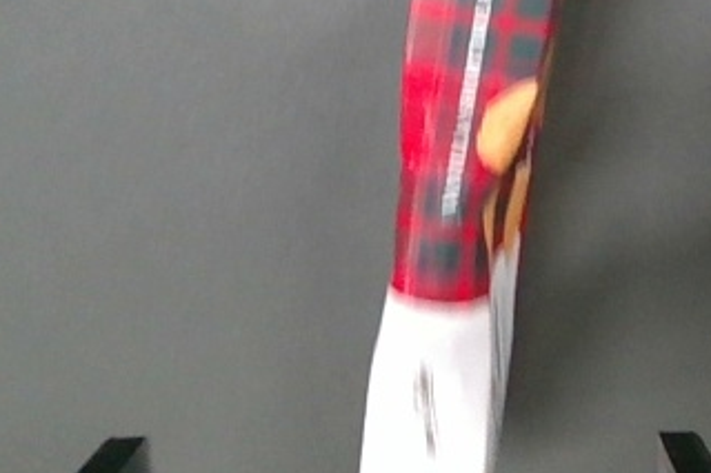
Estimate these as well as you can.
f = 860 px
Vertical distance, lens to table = 13.3 inches.
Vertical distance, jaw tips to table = 7.4 inches.
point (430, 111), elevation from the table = 4.2 inches.
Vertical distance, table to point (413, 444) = 3.8 inches.
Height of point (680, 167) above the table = 0.0 inches.
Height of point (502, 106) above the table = 4.1 inches.
